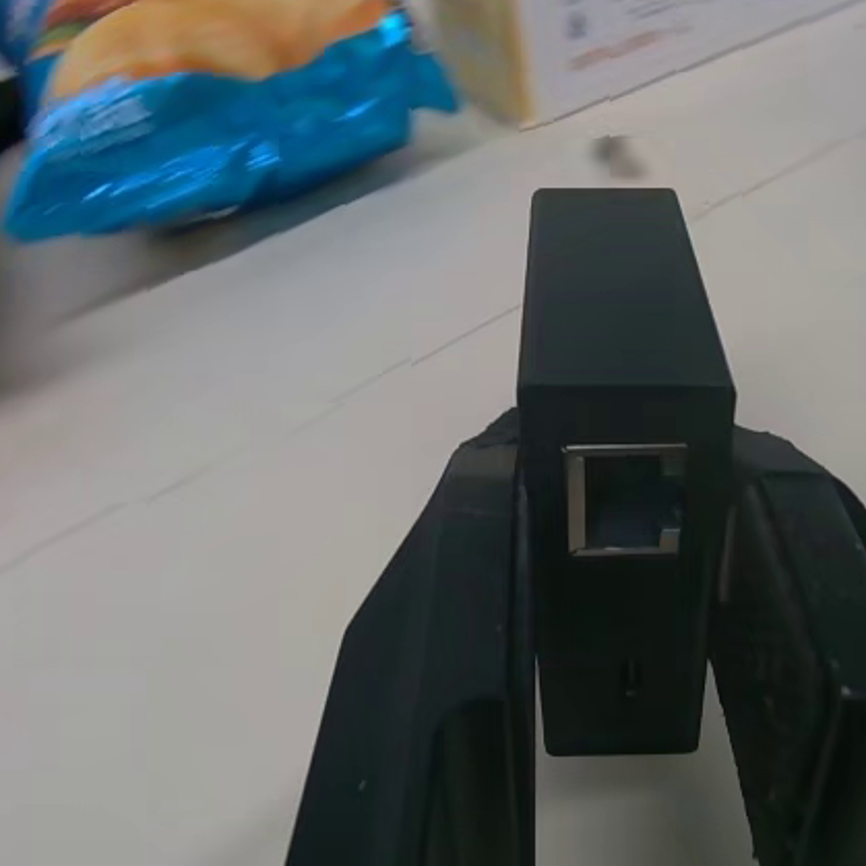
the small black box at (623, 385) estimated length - 6.7 centimetres.
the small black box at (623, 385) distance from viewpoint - 7.2 centimetres.
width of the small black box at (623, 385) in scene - 1.9 centimetres.
